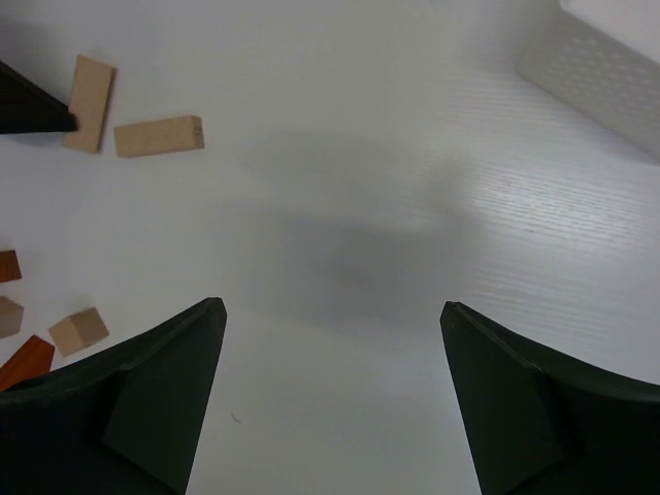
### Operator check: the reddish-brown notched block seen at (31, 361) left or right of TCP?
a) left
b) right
a

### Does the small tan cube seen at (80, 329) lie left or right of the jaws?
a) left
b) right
a

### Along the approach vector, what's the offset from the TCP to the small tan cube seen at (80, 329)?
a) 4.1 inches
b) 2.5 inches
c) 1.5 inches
a

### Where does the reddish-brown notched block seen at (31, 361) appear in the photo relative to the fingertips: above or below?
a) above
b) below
b

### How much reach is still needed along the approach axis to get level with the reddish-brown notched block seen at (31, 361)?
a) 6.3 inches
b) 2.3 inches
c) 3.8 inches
c

